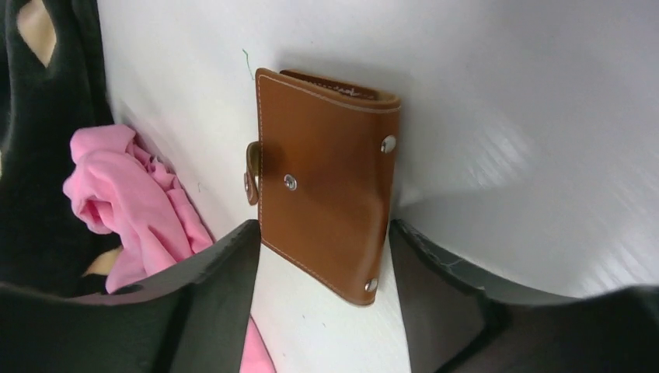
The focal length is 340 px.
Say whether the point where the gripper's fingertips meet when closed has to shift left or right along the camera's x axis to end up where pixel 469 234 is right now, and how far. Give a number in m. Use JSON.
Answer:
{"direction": "right", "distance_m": 0.057}

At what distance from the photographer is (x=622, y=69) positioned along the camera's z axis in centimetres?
8.6

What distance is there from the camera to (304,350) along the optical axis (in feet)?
0.849

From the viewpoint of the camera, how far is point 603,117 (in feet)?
0.303

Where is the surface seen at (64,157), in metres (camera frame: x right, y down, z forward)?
(-0.270, -0.031, 0.341)

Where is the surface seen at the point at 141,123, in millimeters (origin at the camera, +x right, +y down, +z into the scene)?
(-182, -62, 326)

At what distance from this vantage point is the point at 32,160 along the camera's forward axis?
0.322m

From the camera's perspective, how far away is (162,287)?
0.248 ft

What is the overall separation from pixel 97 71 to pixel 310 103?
29.6cm

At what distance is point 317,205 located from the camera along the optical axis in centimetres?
16.5

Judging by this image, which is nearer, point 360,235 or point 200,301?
point 200,301

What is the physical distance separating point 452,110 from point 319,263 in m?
0.102

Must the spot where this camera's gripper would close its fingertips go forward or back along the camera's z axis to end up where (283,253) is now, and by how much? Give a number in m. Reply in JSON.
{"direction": "forward", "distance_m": 0.049}

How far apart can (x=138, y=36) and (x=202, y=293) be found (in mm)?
268

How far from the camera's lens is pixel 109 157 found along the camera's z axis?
29.0cm

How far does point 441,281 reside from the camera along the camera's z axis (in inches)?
3.25

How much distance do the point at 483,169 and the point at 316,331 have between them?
6.77 inches

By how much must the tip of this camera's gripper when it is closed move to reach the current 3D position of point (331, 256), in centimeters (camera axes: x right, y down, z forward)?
(0.3, 1.8, 2.1)

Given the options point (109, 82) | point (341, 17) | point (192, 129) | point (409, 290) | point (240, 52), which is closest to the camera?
point (409, 290)

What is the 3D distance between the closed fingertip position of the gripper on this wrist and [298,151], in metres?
0.037

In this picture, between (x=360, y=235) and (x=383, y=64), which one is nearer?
(x=383, y=64)

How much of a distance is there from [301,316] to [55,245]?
12.79 inches

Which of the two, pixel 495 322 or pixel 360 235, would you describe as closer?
pixel 495 322

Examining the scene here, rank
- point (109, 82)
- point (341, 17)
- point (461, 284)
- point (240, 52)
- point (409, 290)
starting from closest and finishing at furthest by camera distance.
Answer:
point (461, 284)
point (409, 290)
point (341, 17)
point (240, 52)
point (109, 82)

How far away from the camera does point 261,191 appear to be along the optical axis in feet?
0.603

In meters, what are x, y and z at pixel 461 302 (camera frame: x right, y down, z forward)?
(0.028, 0.024, 0.071)

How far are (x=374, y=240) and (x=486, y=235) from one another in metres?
0.047
